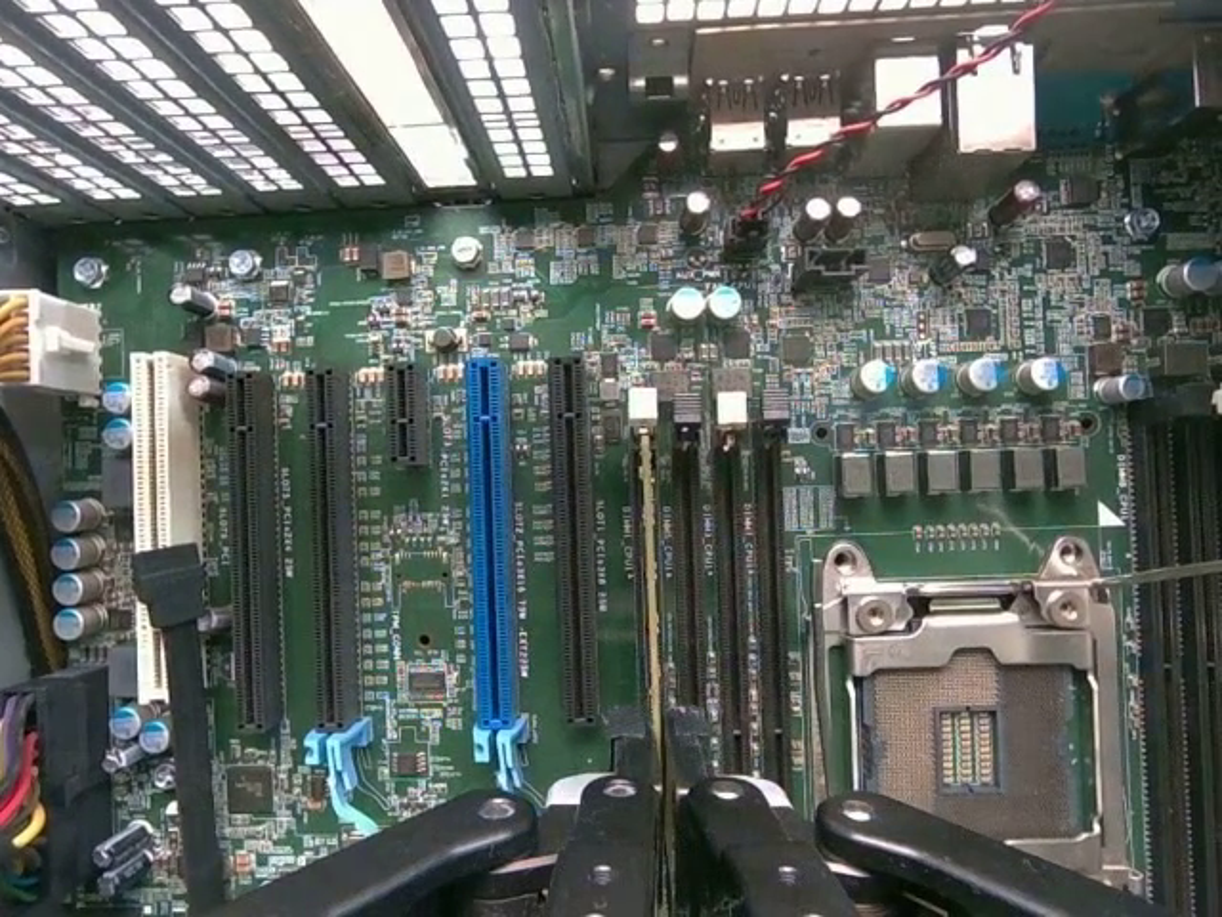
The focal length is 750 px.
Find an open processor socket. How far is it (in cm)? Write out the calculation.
Position in the image: (963, 717)
Endpoints: (821, 721), (1120, 713)
Apparent span = sqrt((1120 - 821)**2 + (721 - 713)**2) = 299 px
Physical span ~ 7.4 cm
Distance from the camera = focal length * physical span / apparent span = 750 * 7.4 / 299 = 18.6 cm
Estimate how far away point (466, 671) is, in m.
0.191
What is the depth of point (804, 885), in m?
0.082
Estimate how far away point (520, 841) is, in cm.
9.7
